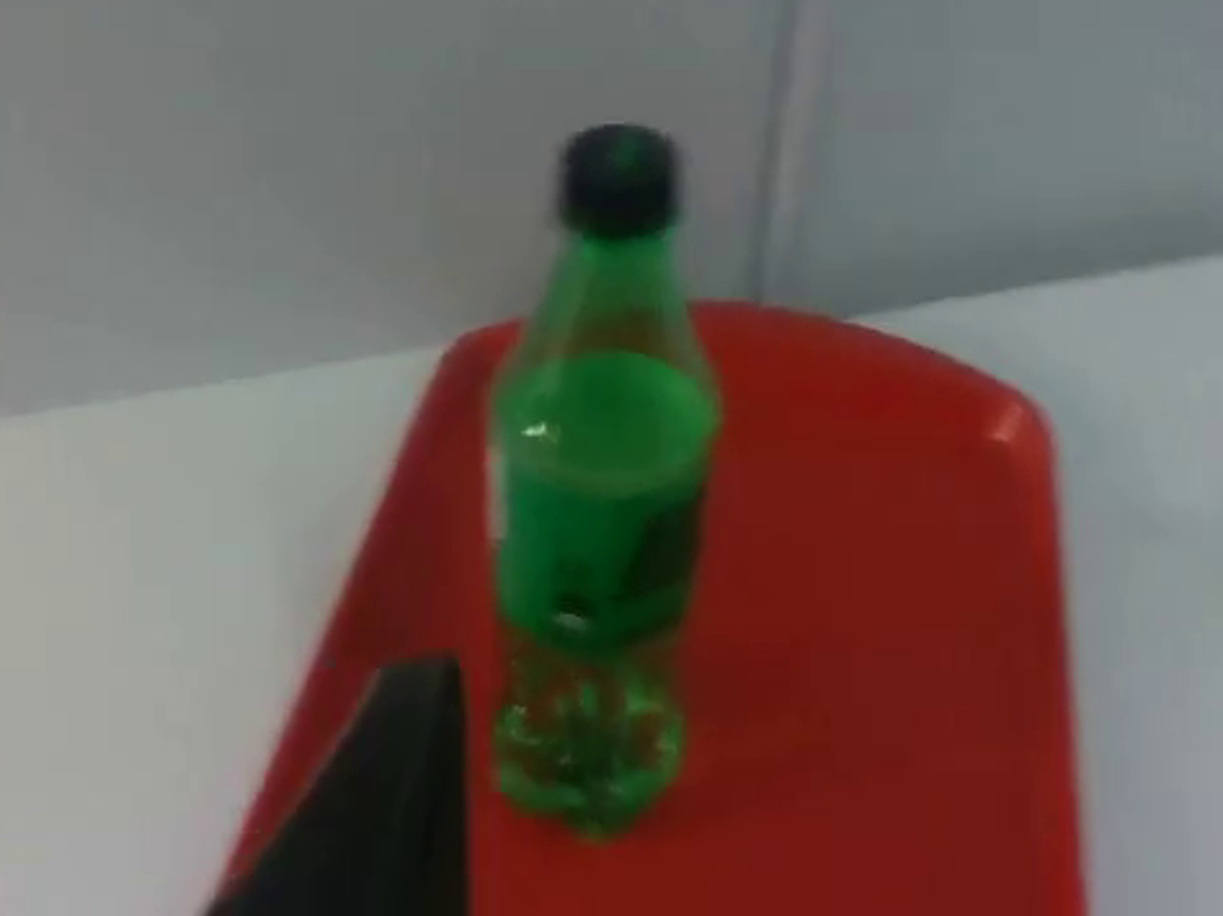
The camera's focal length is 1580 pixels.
Query: 20 mm of clearance, enough for the standing bottle? Return a boolean.
Result: false
